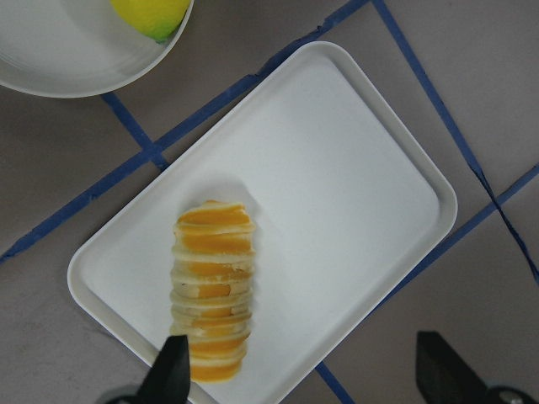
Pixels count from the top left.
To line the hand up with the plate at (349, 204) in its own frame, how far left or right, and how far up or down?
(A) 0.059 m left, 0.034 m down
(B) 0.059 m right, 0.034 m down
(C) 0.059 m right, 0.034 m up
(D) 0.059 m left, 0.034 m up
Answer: C
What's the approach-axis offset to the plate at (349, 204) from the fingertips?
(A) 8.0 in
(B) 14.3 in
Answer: A
